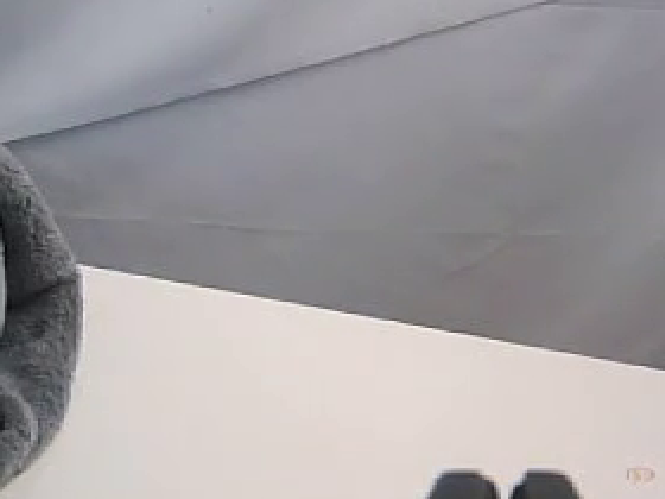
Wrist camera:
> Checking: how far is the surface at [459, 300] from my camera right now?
1.28 m
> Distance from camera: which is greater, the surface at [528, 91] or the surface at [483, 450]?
the surface at [528, 91]
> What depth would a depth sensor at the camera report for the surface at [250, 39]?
1.22 m
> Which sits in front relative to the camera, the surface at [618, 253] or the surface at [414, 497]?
the surface at [414, 497]
